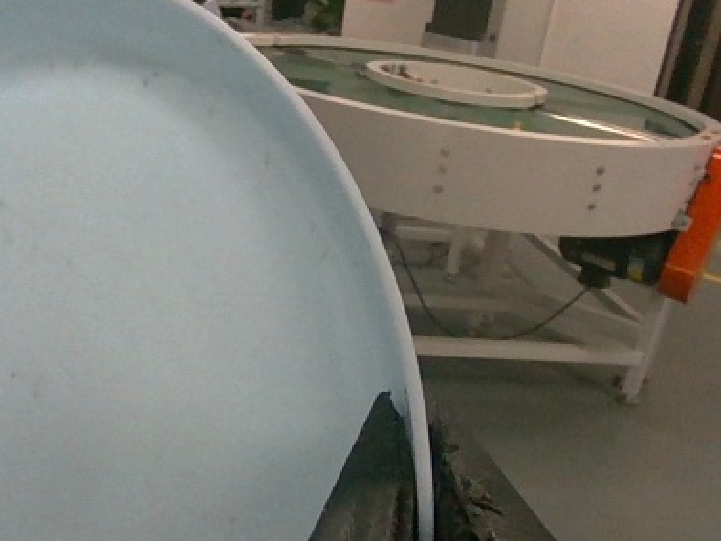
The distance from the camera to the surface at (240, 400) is 12.0 centimetres.
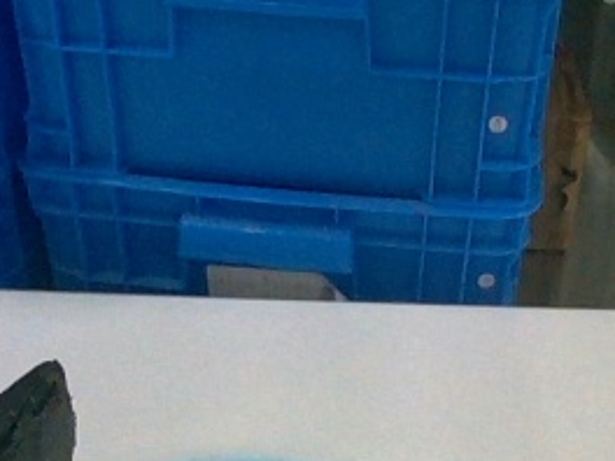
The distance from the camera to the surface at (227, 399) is 48.0 centimetres.
